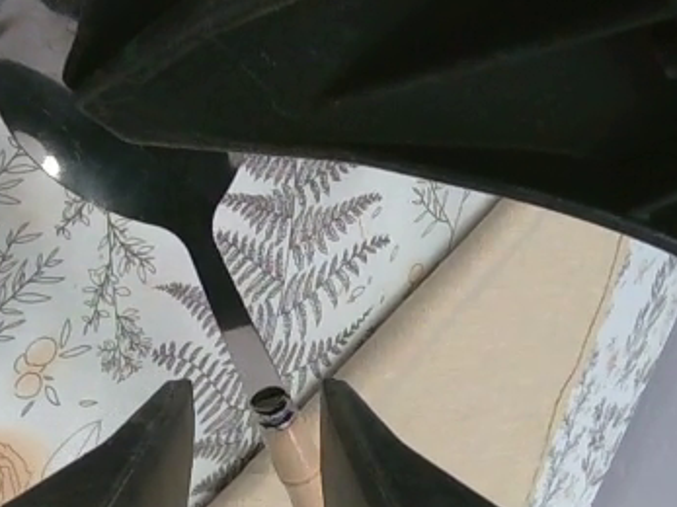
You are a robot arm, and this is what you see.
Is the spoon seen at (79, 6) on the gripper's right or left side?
Left!
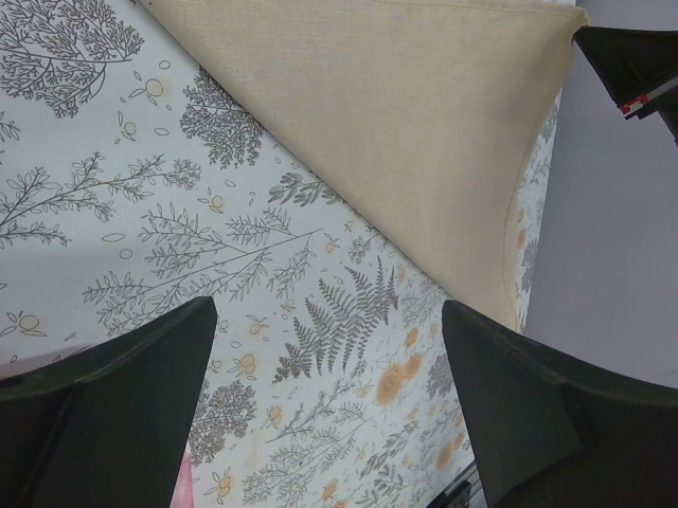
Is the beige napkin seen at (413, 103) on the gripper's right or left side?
Right!
